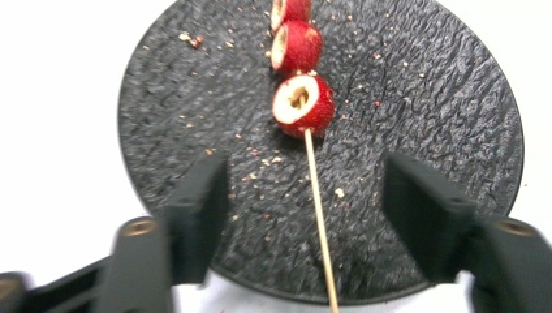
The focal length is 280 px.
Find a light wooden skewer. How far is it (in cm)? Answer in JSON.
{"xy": [330, 283], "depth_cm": 10.9}
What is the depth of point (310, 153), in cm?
13.8
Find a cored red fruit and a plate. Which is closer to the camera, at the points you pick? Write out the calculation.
Cored red fruit: pixel (303, 110), depth ≈ 13.6 cm
Plate: pixel (410, 71), depth ≈ 17.1 cm
Depths: 13.6 < 17.1
Answer: cored red fruit
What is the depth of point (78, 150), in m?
0.151
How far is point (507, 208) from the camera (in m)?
0.125
